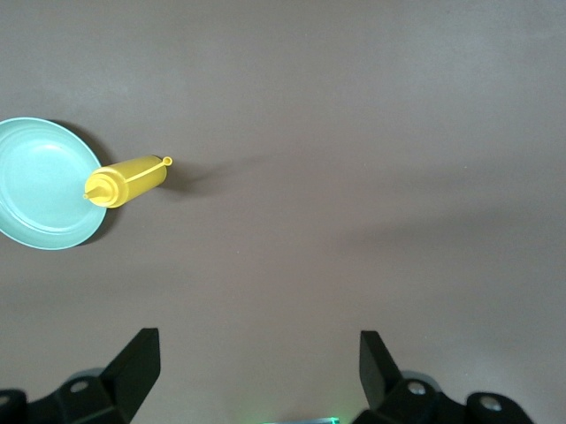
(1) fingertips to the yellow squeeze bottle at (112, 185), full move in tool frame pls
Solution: Left 17.7 centimeters; up 6.6 centimeters; forward 22.1 centimeters
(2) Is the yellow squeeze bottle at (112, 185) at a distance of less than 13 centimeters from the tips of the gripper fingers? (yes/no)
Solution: No
